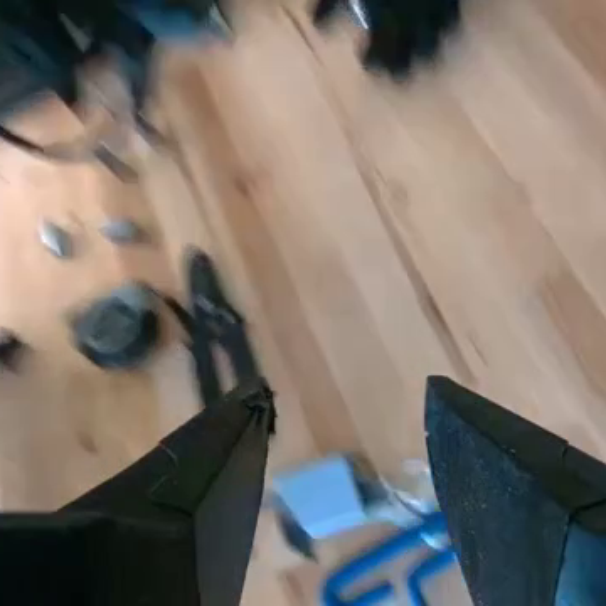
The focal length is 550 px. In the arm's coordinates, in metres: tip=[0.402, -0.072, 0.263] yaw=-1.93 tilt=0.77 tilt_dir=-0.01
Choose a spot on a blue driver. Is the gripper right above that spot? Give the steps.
Blue driver: at (384, 556)
Where the gripper would land: (453, 477)
Offset right in the picture ≈ -0.046 m
Offset up in the picture ≈ -0.046 m
Picture right, in the arm's axes = (cos(yaw), sin(yaw)) = (cos(-1.93), sin(-1.93)) = (-0.352, -0.936)
Picture up, in the arm's axes = (-sin(yaw), cos(yaw)) = (0.936, -0.352)
Move = offset right × picture right + offset up × picture up = -0.046 × (-0.352, -0.936) + (-0.046) × (0.936, -0.352) = (-0.027, 0.059) m
Goal = tip + move = (0.402, -0.072) + (-0.027, 0.059) = (0.375, -0.013) m
Length of the move = √((-0.027)² + 0.059²) = 0.065 m
Lined up (within 0.02 m)? 0.065 ≥ 0.02, so no
